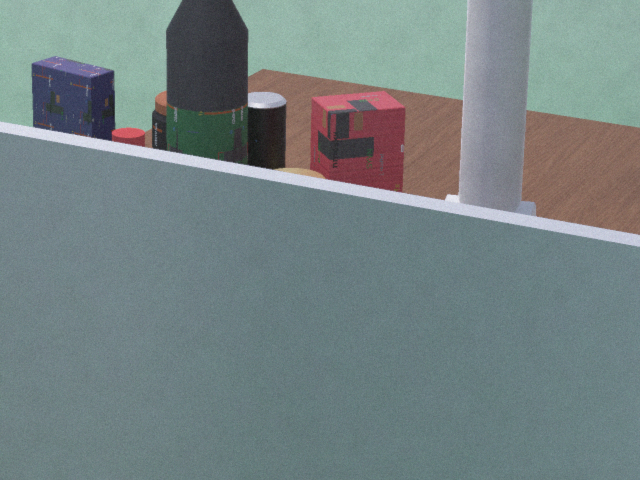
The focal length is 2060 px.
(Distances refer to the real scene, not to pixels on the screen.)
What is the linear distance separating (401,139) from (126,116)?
262.0cm

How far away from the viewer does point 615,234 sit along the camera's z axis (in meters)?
1.30

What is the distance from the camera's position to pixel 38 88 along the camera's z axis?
2.28 metres

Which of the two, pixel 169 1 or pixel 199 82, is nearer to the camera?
pixel 199 82

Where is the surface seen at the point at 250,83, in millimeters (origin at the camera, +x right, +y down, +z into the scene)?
(-95, -215, 2832)

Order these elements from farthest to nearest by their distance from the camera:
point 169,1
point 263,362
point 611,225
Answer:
point 169,1 > point 611,225 > point 263,362

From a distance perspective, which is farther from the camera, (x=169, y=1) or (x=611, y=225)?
(x=169, y=1)

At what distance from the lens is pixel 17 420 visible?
1550 mm

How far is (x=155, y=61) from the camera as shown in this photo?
470.2 centimetres

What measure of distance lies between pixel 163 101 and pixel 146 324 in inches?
36.64

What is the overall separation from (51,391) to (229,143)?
72.6 centimetres

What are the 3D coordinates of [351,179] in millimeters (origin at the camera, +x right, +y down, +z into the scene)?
(33, -64, 2188)

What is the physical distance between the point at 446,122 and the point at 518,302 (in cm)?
136.7

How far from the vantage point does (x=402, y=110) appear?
7.154 ft

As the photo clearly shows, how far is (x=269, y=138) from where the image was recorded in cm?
230.6

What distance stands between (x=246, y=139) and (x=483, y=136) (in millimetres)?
383

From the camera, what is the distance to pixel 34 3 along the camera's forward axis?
4.66 metres

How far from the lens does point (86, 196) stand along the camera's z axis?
145.6 centimetres

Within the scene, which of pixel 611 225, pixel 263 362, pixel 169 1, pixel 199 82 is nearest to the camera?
pixel 263 362

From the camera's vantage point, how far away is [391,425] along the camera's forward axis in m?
1.41

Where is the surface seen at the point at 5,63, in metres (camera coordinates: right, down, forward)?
(-0.720, -0.404, 4.715)

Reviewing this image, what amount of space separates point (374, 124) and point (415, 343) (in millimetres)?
821

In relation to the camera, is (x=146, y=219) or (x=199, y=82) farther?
(x=199, y=82)
